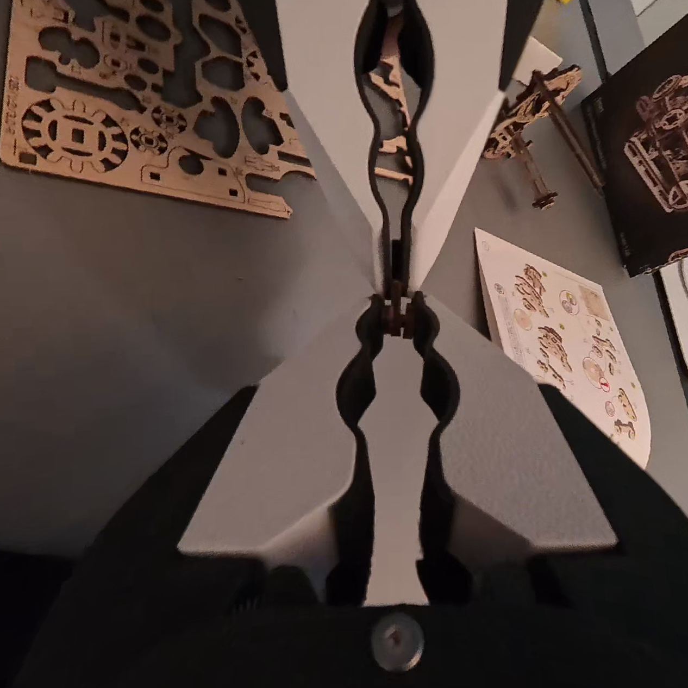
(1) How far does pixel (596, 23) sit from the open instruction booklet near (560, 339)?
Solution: 514 mm or so.
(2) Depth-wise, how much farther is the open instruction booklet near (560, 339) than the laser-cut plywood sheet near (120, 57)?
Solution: By about 75 mm.
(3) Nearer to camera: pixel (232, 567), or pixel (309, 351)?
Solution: That's pixel (232, 567).
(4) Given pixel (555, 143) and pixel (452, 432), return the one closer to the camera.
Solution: Pixel (452, 432) is nearer the lens.
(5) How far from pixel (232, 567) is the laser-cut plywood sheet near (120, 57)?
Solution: About 206 mm, straight-line.
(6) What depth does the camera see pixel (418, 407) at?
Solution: Approximately 211 mm.
